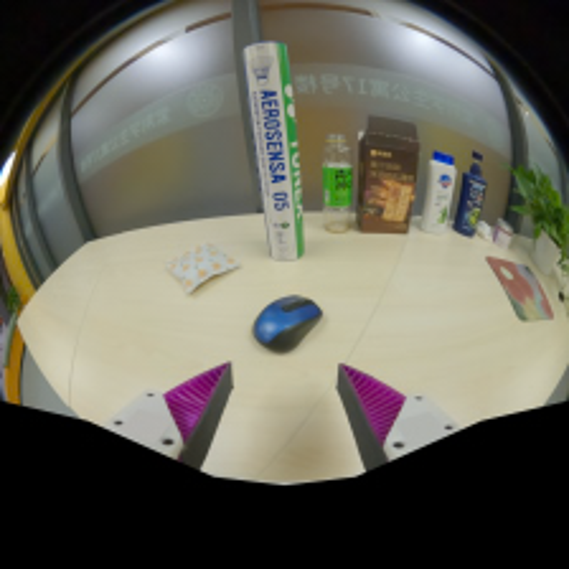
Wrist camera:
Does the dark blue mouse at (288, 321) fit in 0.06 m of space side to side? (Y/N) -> N
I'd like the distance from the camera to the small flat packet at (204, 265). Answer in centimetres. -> 36.9 cm
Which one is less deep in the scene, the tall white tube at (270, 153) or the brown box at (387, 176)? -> the tall white tube
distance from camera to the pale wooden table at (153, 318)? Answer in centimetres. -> 31.6 cm
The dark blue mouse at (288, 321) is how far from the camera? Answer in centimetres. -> 25.2 cm
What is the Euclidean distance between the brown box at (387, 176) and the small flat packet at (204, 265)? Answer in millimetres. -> 383 mm
